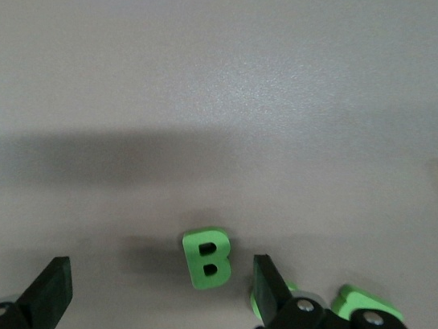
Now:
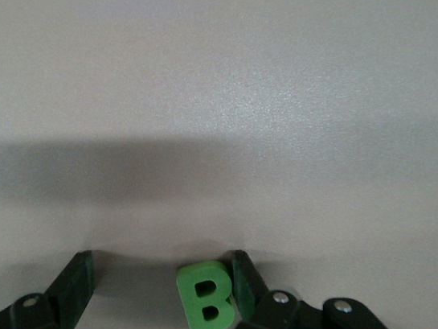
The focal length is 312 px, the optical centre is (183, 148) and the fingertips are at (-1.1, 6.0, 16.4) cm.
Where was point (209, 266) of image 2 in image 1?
[211, 230]
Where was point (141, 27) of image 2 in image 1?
[144, 23]
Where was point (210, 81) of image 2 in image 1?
[206, 71]
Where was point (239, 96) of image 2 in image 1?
[231, 84]
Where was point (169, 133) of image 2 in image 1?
[171, 116]
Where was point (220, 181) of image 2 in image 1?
[216, 158]
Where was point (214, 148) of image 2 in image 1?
[210, 129]
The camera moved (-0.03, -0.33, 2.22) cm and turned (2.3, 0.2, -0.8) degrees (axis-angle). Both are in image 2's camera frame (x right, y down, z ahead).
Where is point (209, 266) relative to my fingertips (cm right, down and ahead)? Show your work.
Same point in image 1: (211, 230)
Lens distortion: small
Without the rotation = (211, 230) rotated by (-2.3, -0.2, 0.8) degrees = (209, 244)
Parallax in y = 244 - 266 = -22 px
Pixels from centre = 244 - 148 = 96 px
Depth = (focal length * move down - pixels from centre * move ahead) / parallax = (312 * (-0.33) - 96 * 2.22) / (-22) = (-102.96 - 213.12) / (-22) = -316.08 / (-22) = 14.4 cm
Right of the camera = (x - centre x) * depth / focal length = (209 - 183) * 14.4 / 312 = 1.2 cm
Down from the camera = (y - centre y) * depth / focal length = (266 - 148) * 14.4 / 312 = 5.4 cm
Offset = (right, down, depth) - fingertips = (1.2, 5.4, 14.4) - (-1.1, 6.0, 16.4) = (2.3, -0.6, -2.0) cm
Between the fingers? maybe
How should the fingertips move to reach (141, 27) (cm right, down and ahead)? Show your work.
Same point in image 1: (144, 23)
Lens distortion: small, but the parallax is too slight for a reliable depth
Depth by eye ~ 14.7 cm
Right of the camera = (x - centre x) * depth / focal length = (141 - 183) * 14.7 / 312 = -2.0 cm
Down from the camera = (y - centre y) * depth / focal length = (27 - 148) * 14.7 / 312 = -5.7 cm
Offset = (right, down, depth) - fingertips = (-2.0, -5.7, 14.7) - (-1.1, 6.0, 16.4) = (-0.9, -11.7, -1.7) cm
Between the fingers? no
